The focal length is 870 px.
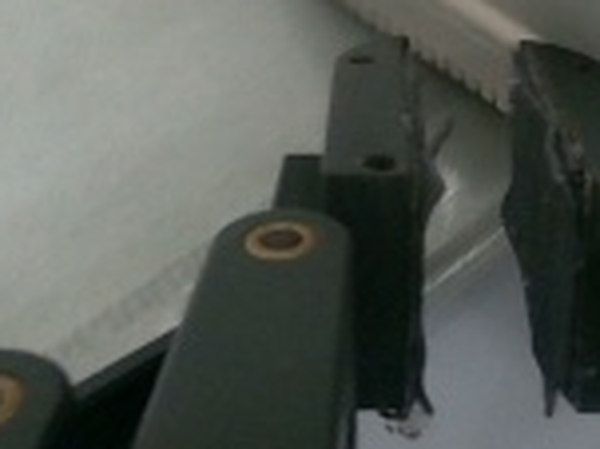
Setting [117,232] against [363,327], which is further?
[117,232]

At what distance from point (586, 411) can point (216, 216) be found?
0.060m

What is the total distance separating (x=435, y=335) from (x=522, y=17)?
1.81 inches

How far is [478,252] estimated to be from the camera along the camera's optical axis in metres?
0.120

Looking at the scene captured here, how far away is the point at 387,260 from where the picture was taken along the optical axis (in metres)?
0.082

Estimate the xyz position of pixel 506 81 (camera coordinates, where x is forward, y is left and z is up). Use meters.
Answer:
(0.107, -0.027, 0.018)

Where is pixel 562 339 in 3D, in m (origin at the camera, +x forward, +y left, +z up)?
(0.084, -0.026, -0.011)

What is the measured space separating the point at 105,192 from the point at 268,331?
68mm

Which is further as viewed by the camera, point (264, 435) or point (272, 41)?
point (272, 41)

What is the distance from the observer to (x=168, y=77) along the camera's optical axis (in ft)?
0.439

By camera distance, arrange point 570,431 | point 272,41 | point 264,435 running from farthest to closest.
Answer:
point 272,41 → point 570,431 → point 264,435

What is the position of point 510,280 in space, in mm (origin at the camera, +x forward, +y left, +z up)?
(121, -30, -8)

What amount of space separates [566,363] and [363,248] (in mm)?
23

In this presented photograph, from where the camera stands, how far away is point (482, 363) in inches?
4.66

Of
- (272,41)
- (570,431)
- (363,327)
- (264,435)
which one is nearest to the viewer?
(264,435)

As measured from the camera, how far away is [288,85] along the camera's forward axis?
0.434ft

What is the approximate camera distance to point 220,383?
0.201ft

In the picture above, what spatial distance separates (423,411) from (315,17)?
0.205ft

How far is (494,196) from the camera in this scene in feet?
0.377

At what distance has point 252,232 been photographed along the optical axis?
77mm

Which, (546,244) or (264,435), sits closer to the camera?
(264,435)

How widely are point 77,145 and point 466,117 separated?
5.7 cm

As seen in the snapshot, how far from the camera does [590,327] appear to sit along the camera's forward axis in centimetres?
8.1
